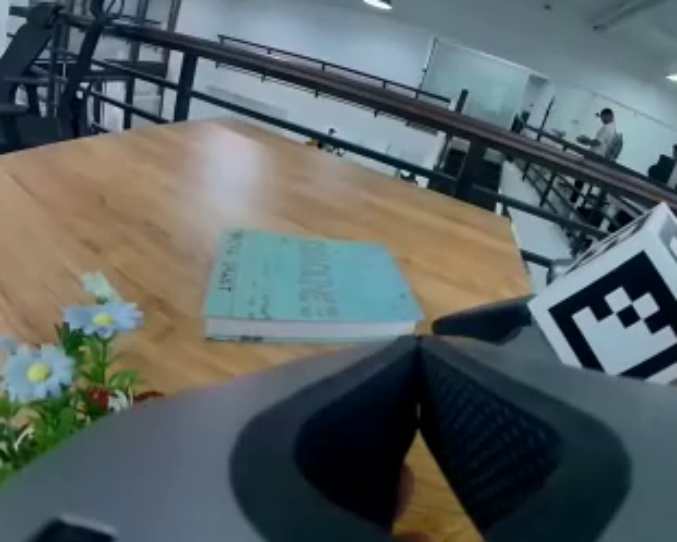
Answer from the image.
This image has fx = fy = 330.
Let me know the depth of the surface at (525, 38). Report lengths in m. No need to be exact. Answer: 3.69m.
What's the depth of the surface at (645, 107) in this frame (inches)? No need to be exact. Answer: 137in.
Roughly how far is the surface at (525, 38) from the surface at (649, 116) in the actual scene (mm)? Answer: 2631mm.
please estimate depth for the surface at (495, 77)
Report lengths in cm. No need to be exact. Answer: 429cm.
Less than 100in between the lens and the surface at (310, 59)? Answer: No.
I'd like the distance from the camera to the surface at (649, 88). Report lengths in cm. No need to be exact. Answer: 329cm.
